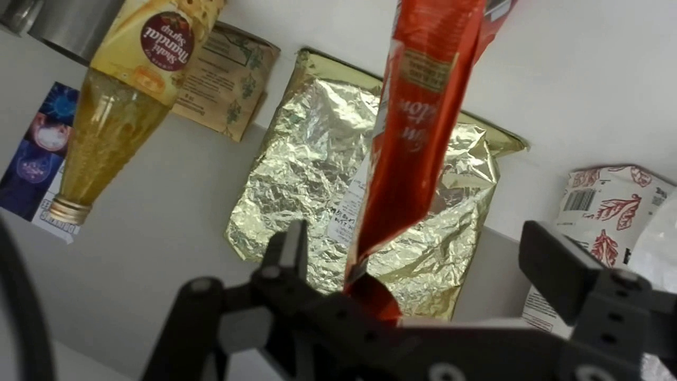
how far away is the white counter located at (571, 79) from the Shahi Thandai Syrup bottle located at (122, 106) 39.3 cm
At what distance from the camera does the Shahi Thandai Syrup bottle located at (122, 106) appear? 36.4 cm
Is the point at (385, 124) nearer the camera than the white counter located at (571, 79) is? yep
Please tell me the depth of the point at (29, 238) as seen from the camera. 51.2 cm
Quick one: the point at (445, 89) or the point at (332, 191), which is farther out from the camera? the point at (332, 191)
Camera distance of the point at (632, 86)? 29.0 cm
Work out which of the point at (657, 275) and the point at (261, 134) is closer to the camera. the point at (657, 275)
